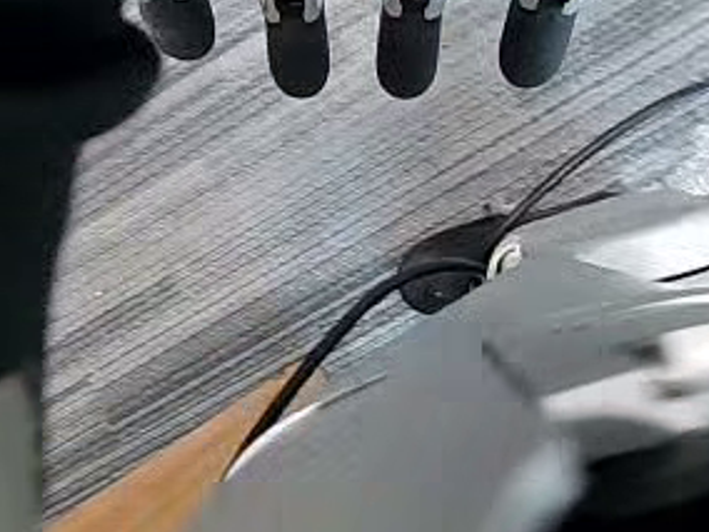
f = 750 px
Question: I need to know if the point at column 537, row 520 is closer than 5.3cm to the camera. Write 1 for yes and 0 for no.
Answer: 0

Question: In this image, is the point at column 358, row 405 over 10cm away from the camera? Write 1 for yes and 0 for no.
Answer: 1

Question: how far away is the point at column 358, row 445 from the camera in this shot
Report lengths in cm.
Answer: 15.9cm

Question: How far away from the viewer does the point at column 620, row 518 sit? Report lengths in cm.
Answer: 12.1cm

